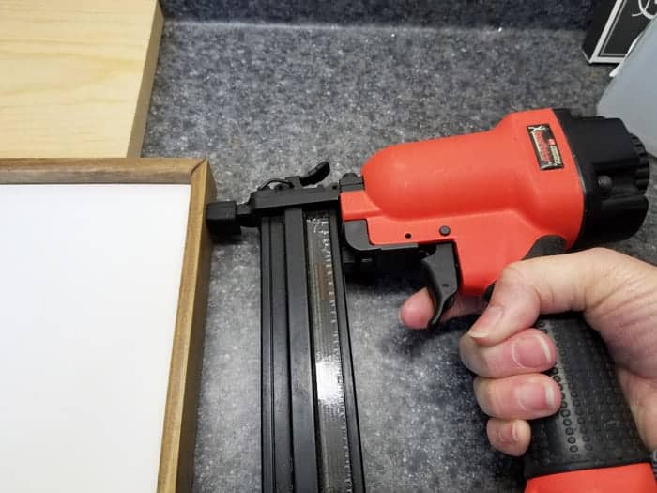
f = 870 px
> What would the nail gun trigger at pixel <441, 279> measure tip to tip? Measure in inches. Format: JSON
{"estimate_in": 1.5}
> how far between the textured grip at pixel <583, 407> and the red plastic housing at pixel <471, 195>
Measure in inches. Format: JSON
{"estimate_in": 4.1}
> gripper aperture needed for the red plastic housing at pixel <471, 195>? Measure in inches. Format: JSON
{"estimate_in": 2.8}
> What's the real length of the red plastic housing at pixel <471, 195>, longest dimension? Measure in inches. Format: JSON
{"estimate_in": 4.3}
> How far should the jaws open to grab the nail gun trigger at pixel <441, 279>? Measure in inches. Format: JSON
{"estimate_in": 0.6}
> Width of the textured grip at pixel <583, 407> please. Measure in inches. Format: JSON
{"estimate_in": 1.6}
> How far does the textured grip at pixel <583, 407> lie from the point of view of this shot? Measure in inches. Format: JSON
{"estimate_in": 14.1}
